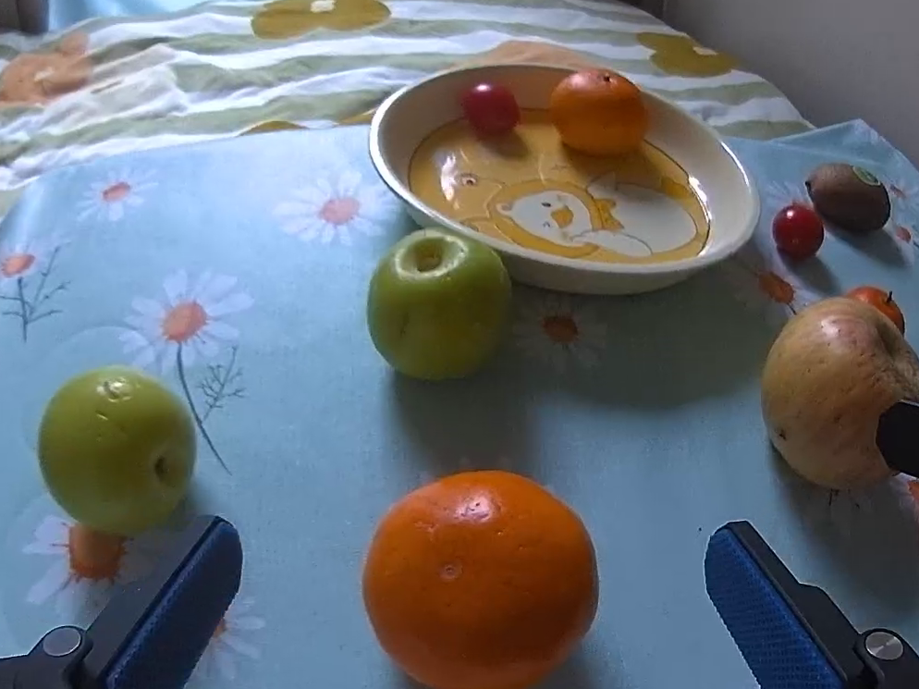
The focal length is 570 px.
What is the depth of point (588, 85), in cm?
28.6
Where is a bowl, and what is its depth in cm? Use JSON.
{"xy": [574, 223], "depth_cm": 27.2}
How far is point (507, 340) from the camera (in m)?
0.231
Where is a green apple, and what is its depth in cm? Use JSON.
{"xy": [441, 289], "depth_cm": 18.1}
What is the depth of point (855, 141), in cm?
41.4
